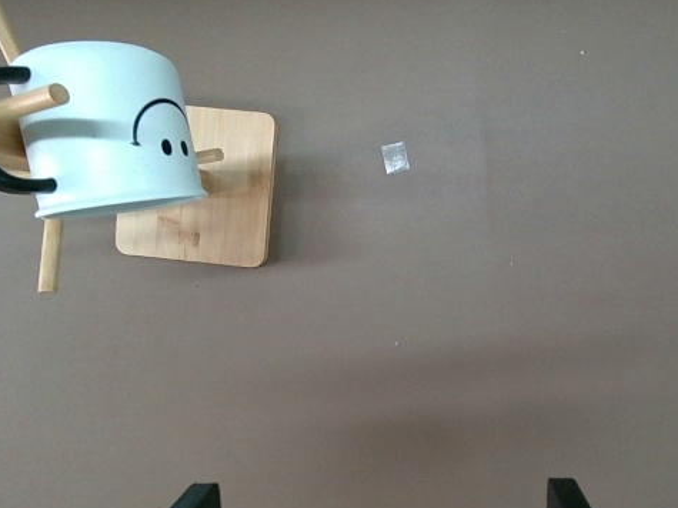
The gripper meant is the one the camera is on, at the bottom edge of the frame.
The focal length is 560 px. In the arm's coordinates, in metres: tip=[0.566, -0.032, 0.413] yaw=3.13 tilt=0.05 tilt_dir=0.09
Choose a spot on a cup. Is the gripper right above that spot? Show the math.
Cup: pixel (112, 150)
Going straight down, the gripper lands at: (434, 306)
Gap right in the picture ≈ -0.163 m
Gap up in the picture ≈ 0.124 m
Picture right, in the arm's axes = (cos(yaw), sin(yaw)) = (cos(3.13), sin(3.13)) = (-1.000, 0.012)
Picture up, in the arm's axes = (-sin(yaw), cos(yaw)) = (-0.012, -1.000)
Move = gap right × picture right + gap up × picture up = -0.163 × (-1.000, 0.012) + 0.124 × (-0.012, -1.000) = (0.162, -0.126) m
Goal = tip + move = (0.566, -0.032) + (0.162, -0.126) = (0.728, -0.158) m
Length of the move = √(0.162² + (-0.126)²) = 0.205 m
Lined up (within 0.02 m)? 0.205 ≥ 0.02, so no
